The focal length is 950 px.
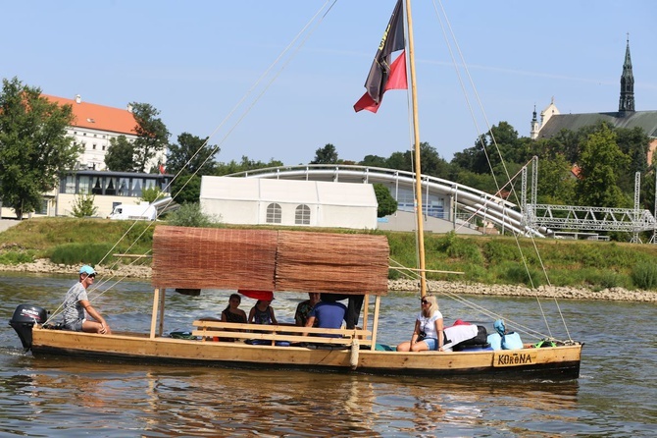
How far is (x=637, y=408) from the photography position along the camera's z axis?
17.8m

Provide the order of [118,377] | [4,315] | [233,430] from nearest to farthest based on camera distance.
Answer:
[233,430] → [118,377] → [4,315]

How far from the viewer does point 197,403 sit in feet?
51.4

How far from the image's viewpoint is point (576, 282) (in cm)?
5884

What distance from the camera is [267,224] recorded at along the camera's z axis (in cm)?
7581

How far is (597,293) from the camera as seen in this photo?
5612 cm

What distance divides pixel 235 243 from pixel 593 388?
810 centimetres

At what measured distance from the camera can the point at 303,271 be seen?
1850cm

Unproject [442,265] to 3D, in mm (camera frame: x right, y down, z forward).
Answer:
(7296, 2975, 60562)

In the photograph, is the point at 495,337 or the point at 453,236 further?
the point at 453,236

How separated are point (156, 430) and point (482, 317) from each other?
24144 millimetres

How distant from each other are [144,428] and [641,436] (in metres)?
7.75

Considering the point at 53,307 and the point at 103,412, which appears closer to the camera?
the point at 103,412

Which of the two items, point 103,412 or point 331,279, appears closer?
point 103,412

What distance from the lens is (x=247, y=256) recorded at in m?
18.6

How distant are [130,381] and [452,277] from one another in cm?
4252

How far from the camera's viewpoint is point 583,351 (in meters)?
26.9

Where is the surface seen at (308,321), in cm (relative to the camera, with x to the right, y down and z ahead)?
(-40, 206, 1906)

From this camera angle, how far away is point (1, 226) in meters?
63.9

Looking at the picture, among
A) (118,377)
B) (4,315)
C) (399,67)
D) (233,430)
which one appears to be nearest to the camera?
(233,430)

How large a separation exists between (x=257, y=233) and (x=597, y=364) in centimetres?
1034

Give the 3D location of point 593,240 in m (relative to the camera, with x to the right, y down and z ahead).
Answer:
(20.21, 1.61, 72.25)

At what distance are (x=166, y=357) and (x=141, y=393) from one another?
8.80 feet
